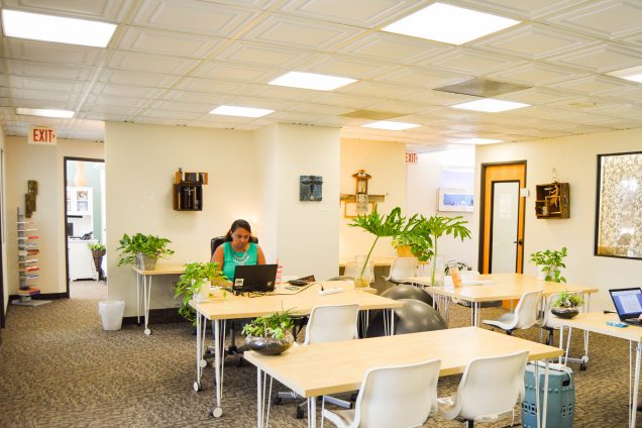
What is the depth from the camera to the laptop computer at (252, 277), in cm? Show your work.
Edge pixels: (232, 280), (276, 278)
Actual span across the view ≈ 38.0 cm
Span in the image = √((276 − 232)² + (280 − 278)²) = 44 px
Focal length ≈ 610 px
Depth = focal length × actual span ÷ span in the image = 610 × 38.0 ÷ 44 = 526.8 cm
